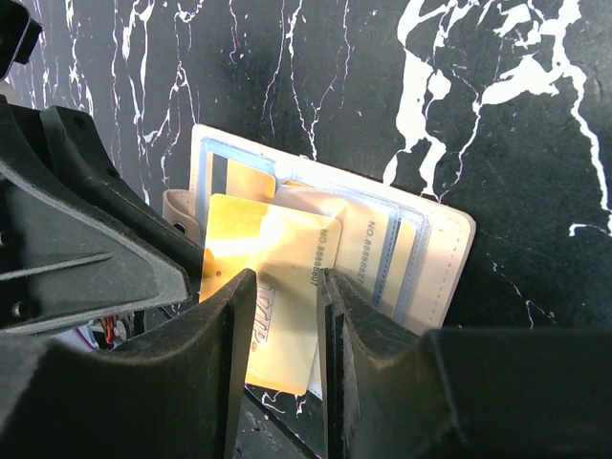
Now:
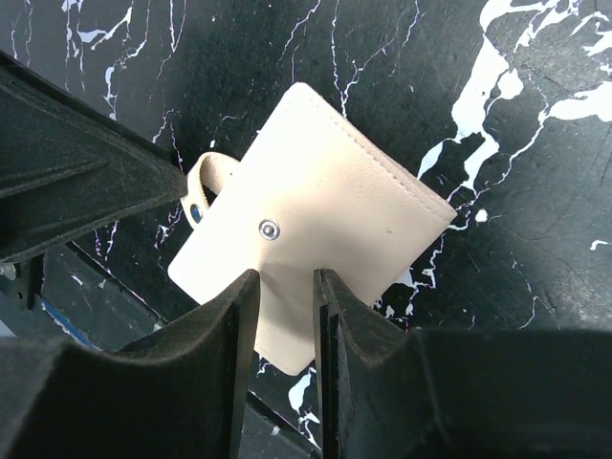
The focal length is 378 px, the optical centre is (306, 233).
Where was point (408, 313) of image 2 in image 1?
hidden
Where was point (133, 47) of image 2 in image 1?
[173, 137]
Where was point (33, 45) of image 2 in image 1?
[122, 153]
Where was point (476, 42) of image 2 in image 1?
[400, 57]
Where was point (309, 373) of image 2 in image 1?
hidden
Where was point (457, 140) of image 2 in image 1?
[407, 149]
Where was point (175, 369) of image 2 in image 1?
on the gripper
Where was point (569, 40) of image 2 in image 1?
[478, 29]
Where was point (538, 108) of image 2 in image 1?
[470, 99]
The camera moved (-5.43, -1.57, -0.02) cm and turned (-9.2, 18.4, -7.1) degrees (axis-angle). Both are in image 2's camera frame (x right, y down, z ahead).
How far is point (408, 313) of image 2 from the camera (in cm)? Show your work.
Match in image 1: hidden, so can't triangulate
Estimated depth ~ 15.3 cm
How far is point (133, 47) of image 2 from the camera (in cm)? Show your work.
Match in image 1: (173, 137)
Lens distortion: small
Without the rotation = (173, 137) rotated by (9.2, -18.4, 7.1) degrees = (19, 13)
Parallax in x = 19 - 133 = -114 px
Pixels from centre = 19 - 306 = -287 px
Depth = (focal length * move right - pixels from centre * move ahead) / parallax = (378 * (-5.43) - (-287) * (-0.02)) / (-114) = (-2052.54 - 5.74) / (-114) = -2058.28 / (-114) = 18.1 cm
